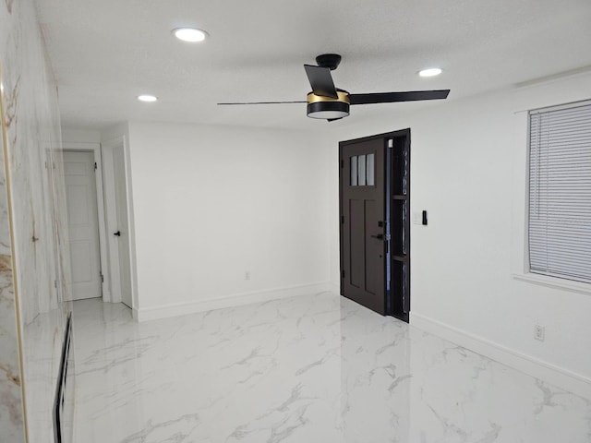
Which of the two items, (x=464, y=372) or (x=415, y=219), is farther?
(x=415, y=219)

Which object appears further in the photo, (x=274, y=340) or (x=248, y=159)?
(x=248, y=159)

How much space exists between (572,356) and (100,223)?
17.8 ft

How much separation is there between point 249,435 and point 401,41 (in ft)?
8.20

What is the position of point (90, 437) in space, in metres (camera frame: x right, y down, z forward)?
(-1.29, 1.36, 2.58)

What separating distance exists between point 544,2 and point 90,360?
415 centimetres

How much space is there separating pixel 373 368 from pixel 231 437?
138cm

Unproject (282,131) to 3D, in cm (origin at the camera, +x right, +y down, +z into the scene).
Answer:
(-18, -120, 543)

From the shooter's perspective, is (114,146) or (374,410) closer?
(374,410)

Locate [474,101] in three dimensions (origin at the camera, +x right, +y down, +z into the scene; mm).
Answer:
(1576, -1055, 3607)

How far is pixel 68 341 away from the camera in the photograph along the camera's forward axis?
2.58 meters

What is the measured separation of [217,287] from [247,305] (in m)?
0.47

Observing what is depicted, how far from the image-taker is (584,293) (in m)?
2.90

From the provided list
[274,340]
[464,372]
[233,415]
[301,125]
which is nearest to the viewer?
[233,415]

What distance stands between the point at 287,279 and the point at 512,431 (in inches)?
136

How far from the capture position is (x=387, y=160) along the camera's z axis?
15.2 ft

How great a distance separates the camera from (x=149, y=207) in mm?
4715

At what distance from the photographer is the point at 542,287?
124 inches

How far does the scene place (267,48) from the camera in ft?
7.60

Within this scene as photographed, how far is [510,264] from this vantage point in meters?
3.39

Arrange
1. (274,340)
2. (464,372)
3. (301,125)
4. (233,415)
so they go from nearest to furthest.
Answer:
(233,415) < (464,372) < (274,340) < (301,125)

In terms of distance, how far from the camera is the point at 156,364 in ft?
11.8

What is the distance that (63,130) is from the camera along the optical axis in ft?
16.9
